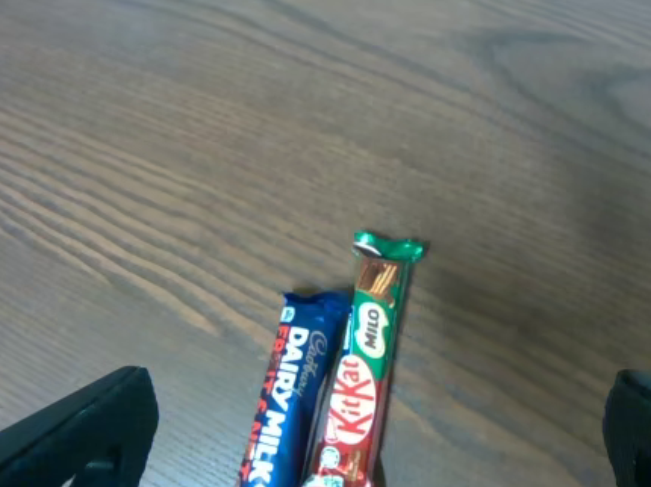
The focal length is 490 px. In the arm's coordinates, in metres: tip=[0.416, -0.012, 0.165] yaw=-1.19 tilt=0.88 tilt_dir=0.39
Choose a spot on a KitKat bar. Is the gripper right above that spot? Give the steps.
KitKat bar: pixel (347, 449)
Where the gripper would land: (377, 425)
Error right in the picture ≈ -0.014 m
Error up in the picture ≈ -0.012 m
Picture right, in the arm's axes = (cos(yaw), sin(yaw)) = (cos(-1.19), sin(-1.19)) = (0.372, -0.928)
Picture up, in the arm's axes = (-sin(yaw), cos(yaw)) = (0.928, 0.372)
Move = error right * picture right + error up * picture up = -0.014 * (0.372, -0.928) + (-0.012) * (0.928, 0.372) = (-0.016, 0.009) m
Target = tip + move = (0.416, -0.012) + (-0.016, 0.009) = (0.400, -0.003) m
Distance to move = sqrt((-0.016)^2 + 0.009^2) = 0.018 m
Lined up (within 0.02 m)? 0.018 < 0.02, so yes
